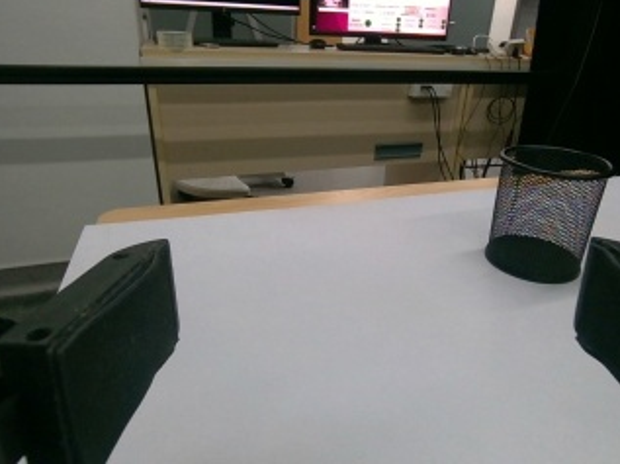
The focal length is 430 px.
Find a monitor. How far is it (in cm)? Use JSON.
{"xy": [376, 18], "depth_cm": 176.1}
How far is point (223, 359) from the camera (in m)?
0.263
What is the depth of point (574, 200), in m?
0.332
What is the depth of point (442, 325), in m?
0.301
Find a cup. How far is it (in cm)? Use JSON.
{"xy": [554, 177], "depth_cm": 32.3}
